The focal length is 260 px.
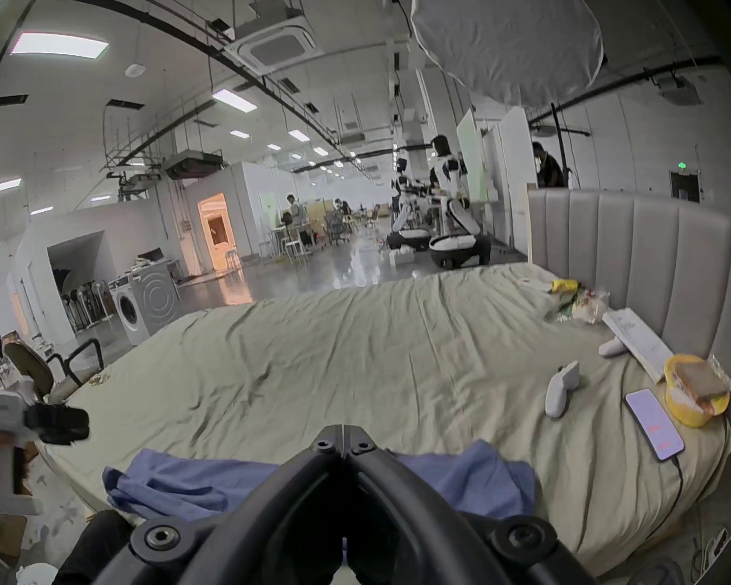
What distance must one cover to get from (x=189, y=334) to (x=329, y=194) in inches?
263.45

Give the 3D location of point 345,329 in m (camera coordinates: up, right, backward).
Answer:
(-0.112, -0.060, -0.794)

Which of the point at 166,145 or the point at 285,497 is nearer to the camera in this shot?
the point at 285,497

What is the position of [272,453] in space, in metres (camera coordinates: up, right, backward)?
(-0.266, -0.152, -0.364)

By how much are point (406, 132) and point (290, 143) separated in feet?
10.915

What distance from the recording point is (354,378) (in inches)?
21.55

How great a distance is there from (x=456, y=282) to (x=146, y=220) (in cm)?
831.3

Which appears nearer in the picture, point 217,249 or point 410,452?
point 410,452

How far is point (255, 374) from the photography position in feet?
1.983

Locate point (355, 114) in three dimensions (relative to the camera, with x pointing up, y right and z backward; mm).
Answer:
(5292, -188, -6751)

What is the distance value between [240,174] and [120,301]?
17.849 ft

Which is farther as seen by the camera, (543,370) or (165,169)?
(165,169)

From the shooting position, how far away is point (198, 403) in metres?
0.505

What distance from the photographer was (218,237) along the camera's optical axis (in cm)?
701.6

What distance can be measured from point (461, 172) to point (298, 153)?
19.492 feet

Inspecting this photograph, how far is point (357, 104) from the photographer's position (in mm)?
6587

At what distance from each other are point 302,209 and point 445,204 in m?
4.575

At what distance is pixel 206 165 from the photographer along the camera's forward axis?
586.8cm

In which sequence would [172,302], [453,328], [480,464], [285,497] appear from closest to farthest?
[285,497], [480,464], [453,328], [172,302]

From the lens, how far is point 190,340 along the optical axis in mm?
906

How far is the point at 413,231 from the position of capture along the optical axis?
411.6 centimetres

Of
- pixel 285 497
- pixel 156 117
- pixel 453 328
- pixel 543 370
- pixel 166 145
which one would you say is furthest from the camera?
pixel 166 145

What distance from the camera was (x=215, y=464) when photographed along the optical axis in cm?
32.4
